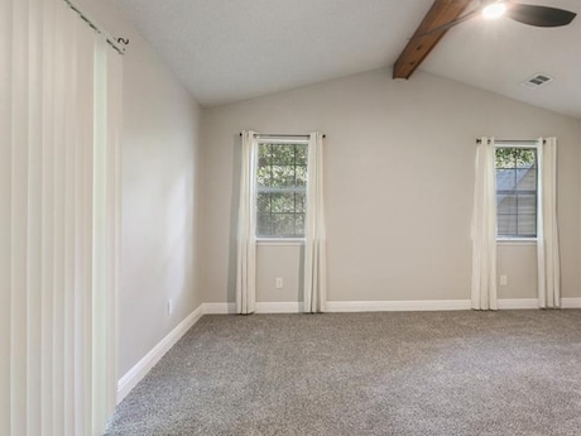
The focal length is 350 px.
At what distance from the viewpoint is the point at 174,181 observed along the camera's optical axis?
3154mm

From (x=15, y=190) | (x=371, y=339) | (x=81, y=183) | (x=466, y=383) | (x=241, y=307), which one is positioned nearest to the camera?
(x=15, y=190)

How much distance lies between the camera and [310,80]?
3.84 m

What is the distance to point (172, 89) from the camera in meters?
3.04

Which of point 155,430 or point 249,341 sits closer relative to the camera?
point 155,430

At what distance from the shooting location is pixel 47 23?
145 cm

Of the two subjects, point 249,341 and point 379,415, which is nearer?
point 379,415

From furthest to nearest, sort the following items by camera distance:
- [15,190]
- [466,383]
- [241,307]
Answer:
[241,307]
[466,383]
[15,190]

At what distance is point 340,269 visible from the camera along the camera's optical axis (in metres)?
3.96

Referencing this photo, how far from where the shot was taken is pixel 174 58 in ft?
9.32

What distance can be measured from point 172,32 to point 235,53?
570 millimetres

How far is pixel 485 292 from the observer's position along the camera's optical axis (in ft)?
12.4

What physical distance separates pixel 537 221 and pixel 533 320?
1190 millimetres

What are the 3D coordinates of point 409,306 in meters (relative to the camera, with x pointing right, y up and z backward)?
(1.39, -1.02, -3.91)

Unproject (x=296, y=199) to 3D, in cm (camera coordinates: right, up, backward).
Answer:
(9, 22, -409)

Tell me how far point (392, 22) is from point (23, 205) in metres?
2.86

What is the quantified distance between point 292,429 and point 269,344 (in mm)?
1248

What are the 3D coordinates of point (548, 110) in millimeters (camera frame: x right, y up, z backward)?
(3089, 1281, -3875)

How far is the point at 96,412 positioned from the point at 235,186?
8.55 ft

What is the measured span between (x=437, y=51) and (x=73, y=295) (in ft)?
12.0

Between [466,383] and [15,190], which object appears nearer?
[15,190]

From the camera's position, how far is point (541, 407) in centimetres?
178

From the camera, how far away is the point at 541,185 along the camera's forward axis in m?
3.82
